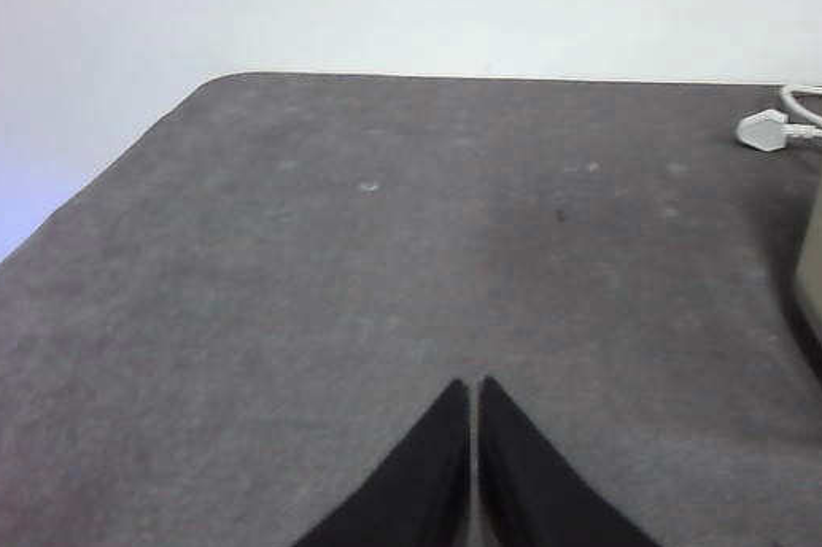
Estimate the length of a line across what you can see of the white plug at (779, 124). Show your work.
Actual size ≈ 3.1 cm
Endpoints: (776, 110), (785, 147)
Size in pixels = √((785 − 776)² + (147 − 110)²) = 38 px
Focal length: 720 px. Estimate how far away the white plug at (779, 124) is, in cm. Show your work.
Depth = focal length × actual size ÷ size in pixels = 720 × 3.1 ÷ 38 = 58.7 cm
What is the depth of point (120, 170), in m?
0.571
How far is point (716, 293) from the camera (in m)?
0.430
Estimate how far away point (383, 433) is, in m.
0.333
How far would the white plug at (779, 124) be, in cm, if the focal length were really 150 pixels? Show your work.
Depth = focal length × actual size ÷ size in pixels = 150 × 3.1 ÷ 38 = 12.2 cm
